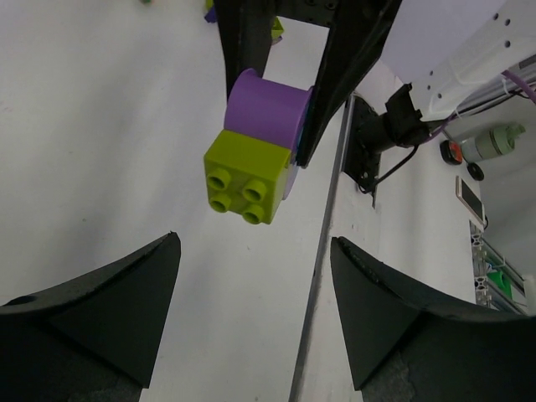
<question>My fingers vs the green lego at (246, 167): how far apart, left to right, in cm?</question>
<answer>left 0.2</answer>
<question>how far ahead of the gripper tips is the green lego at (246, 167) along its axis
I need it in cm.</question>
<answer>1.0</answer>
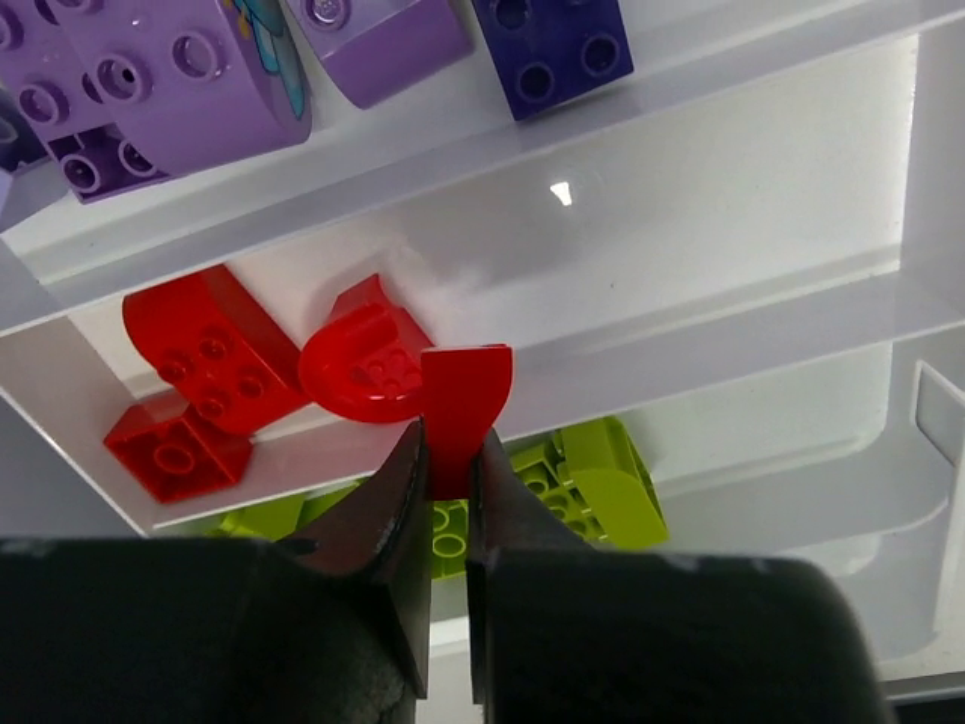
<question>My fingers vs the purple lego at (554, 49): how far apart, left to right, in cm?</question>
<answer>right 2.3</answer>
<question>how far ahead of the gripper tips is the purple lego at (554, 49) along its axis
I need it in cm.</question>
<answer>6.6</answer>
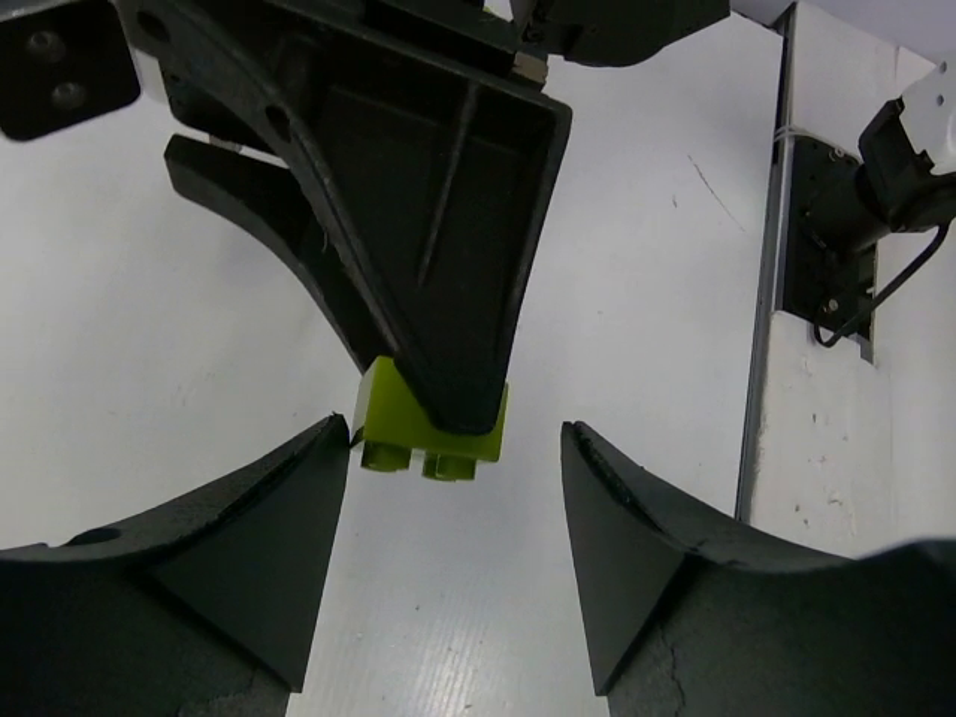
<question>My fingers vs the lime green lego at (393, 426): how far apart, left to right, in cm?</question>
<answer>left 1.2</answer>
